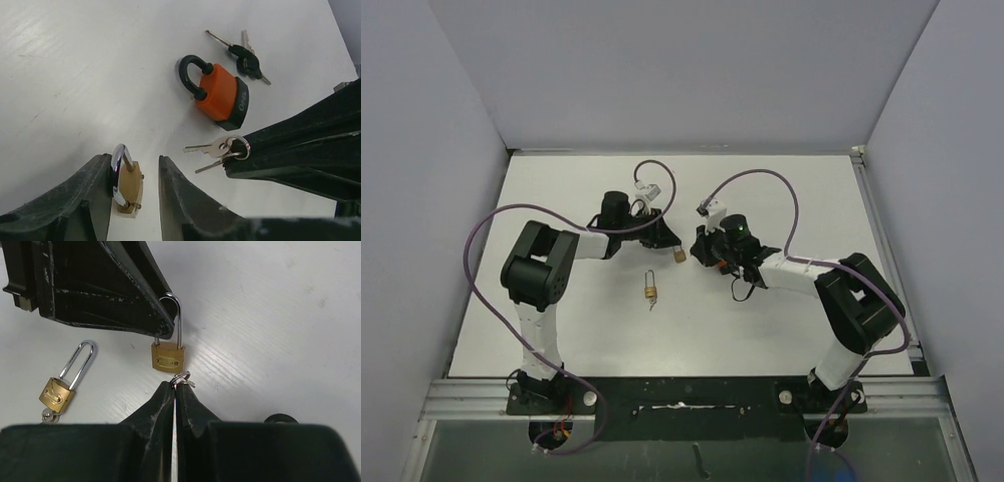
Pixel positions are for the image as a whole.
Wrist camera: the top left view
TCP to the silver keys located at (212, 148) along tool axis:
0.018 meters
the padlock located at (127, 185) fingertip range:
0.031 meters
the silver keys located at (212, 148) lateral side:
Right
